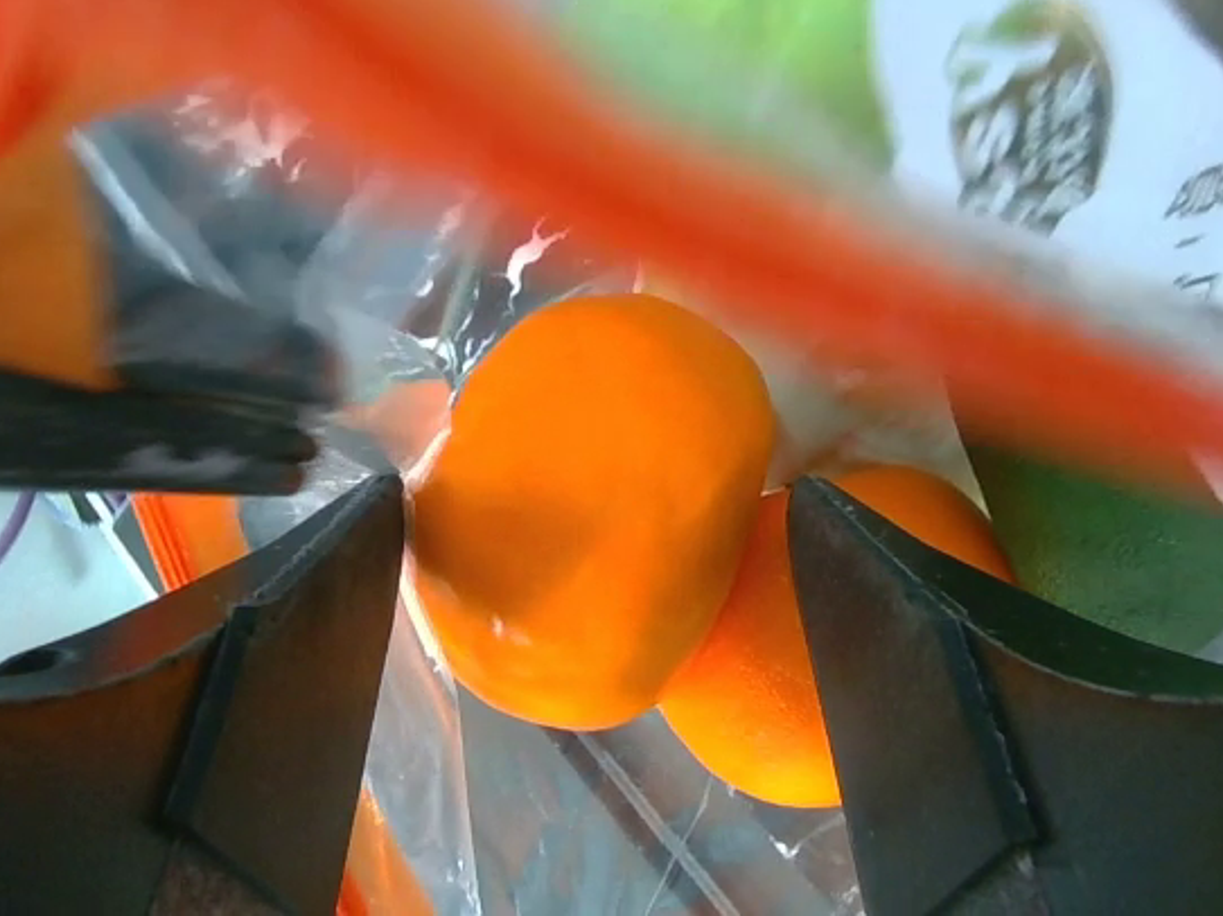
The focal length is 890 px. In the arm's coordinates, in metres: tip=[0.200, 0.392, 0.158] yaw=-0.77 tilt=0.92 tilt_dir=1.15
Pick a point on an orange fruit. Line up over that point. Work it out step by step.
Orange fruit: at (583, 508)
Where the gripper would land: (594, 499)
Offset right in the image ≈ 0.001 m
Offset up in the image ≈ -0.001 m
Image right, in the arm's axes = (cos(yaw), sin(yaw)) = (cos(-0.77), sin(-0.77)) = (0.718, -0.696)
Image up, in the arm's axes = (-sin(yaw), cos(yaw)) = (0.696, 0.718)
Move = offset right × image right + offset up × image up = 0.001 × (0.718, -0.696) + (-0.001) × (0.696, 0.718) = (0.000, -0.001) m
New position = tip + move = (0.200, 0.392) + (0.000, -0.001) = (0.200, 0.391) m
Distance to move = √(0.000² + (-0.001)²) = 0.001 m
Lined up to begin with (within 0.02 m)? 0.001 < 0.02, so yes
